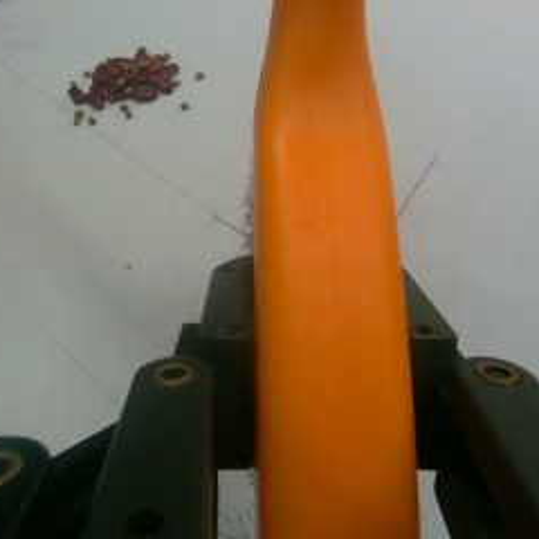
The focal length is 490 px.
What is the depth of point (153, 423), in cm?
6.2
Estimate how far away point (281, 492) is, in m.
0.066
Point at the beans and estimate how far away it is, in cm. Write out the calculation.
Pixel: (129, 77)
Opposite edges: (73, 100), (177, 63)
Size in the image = sqrt((177 - 73)^2 + (100 - 63)^2) = 110 px
Real size ≈ 6.6 cm
Distance from the camera = focal length * real size / size in the image = 490 * 6.6 / 110 = 29.4 cm
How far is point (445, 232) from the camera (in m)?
0.229
